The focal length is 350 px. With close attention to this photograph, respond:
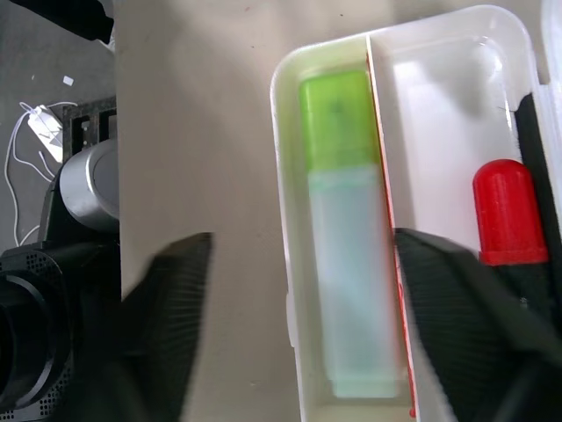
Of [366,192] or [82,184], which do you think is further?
[82,184]

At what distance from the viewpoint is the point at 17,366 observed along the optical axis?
0.736 ft

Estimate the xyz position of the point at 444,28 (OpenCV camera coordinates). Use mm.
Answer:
(63, -69, 128)

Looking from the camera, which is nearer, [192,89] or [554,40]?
[554,40]

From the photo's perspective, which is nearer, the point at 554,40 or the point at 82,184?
the point at 554,40

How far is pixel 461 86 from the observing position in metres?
0.127

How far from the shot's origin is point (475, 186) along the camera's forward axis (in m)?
0.124

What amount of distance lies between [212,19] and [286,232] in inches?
4.33

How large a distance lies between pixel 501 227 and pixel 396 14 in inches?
3.65

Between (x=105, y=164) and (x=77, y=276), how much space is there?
0.097m

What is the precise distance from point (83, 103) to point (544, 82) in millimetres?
1132

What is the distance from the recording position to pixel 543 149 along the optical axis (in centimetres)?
11.6

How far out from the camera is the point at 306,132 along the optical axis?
0.468ft

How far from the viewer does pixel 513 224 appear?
11.6cm

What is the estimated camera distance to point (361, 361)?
0.130m

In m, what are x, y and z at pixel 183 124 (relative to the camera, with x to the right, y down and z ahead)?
(-0.043, -0.041, 0.162)

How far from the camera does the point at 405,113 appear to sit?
0.430 ft

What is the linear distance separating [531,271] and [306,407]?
9.5cm

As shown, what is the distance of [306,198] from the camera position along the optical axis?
0.140m

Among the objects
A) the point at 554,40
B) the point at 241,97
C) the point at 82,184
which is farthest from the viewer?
the point at 82,184

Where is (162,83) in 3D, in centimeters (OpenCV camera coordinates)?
(-5.6, -6.2, 16.8)

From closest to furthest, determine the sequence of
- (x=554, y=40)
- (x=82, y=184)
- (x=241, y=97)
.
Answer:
(x=554, y=40)
(x=241, y=97)
(x=82, y=184)

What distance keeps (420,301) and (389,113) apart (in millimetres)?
77
